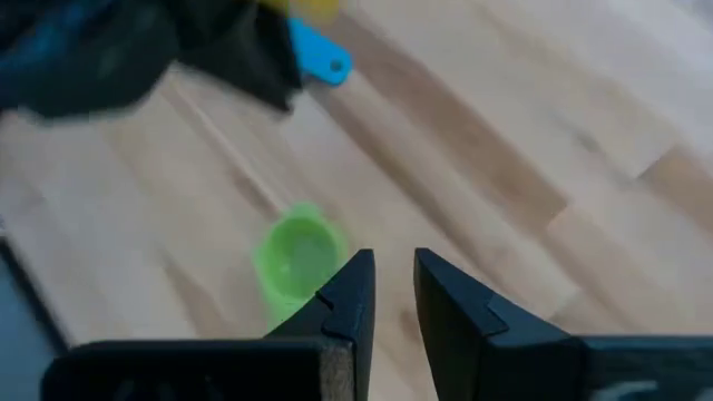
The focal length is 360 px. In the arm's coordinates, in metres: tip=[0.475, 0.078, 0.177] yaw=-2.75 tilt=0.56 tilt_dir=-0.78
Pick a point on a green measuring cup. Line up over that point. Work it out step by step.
Green measuring cup: pixel (301, 254)
Spot straight below the gripper: (429, 260)
Offset right in the picture ≈ -0.105 m
Offset up in the picture ≈ 0.005 m
Picture right, in the arm's axes = (cos(yaw), sin(yaw)) = (cos(-2.75), sin(-2.75)) = (-0.924, -0.382)
Picture up, in the arm's axes = (-sin(yaw), cos(yaw)) = (0.382, -0.924)
Move = offset right × picture right + offset up × picture up = -0.105 × (-0.924, -0.382) + 0.005 × (0.382, -0.924) = (0.099, 0.035) m
New position = tip + move = (0.475, 0.078) + (0.099, 0.035) = (0.574, 0.113) m
Distance to move = √(0.099² + 0.035²) = 0.105 m
Lined up to begin with (within 0.02 m)? 0.105 ≥ 0.02, so no
